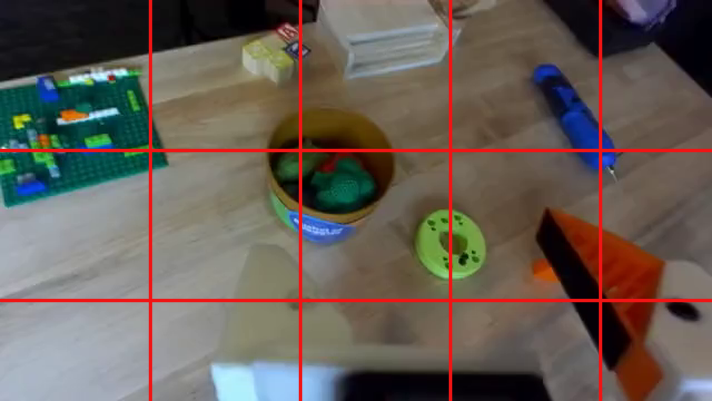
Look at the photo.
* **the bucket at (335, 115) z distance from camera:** 46.3 cm
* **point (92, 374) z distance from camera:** 37.3 cm
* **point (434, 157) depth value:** 58.3 cm
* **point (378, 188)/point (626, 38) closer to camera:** point (378, 188)
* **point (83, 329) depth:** 38.9 cm
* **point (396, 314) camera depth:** 46.1 cm
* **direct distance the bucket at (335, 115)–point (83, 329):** 33.4 cm
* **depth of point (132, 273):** 42.2 cm
